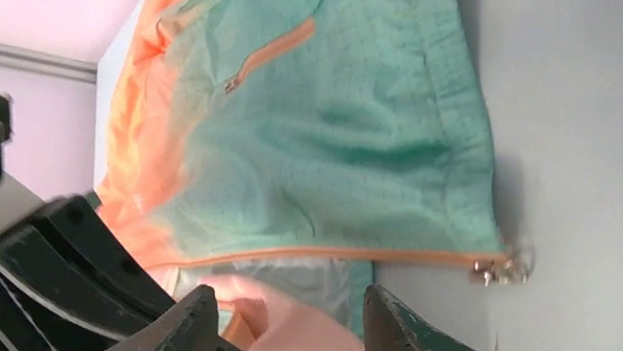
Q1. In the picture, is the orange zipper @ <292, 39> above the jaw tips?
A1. yes

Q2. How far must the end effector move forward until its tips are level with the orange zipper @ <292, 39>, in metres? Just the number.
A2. 0.233

